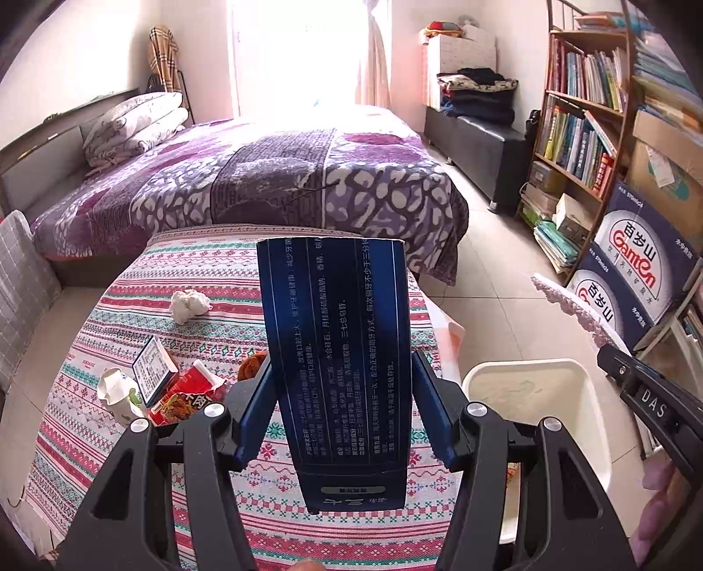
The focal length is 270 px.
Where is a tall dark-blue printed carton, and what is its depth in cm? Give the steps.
Location: (335, 351)
Edges: (275, 378), (411, 368)
Apparent span = √((411 − 275)² + (378 − 368)²) = 136 px
True span ≈ 5.4 cm
Distance = focal length × true span / apparent span = 270 × 5.4 / 136 = 10.7 cm
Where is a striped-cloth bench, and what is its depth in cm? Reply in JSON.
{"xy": [219, 272], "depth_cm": 40.1}
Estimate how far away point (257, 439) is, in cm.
7.7
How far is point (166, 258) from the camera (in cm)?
44.6
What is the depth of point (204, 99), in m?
1.872
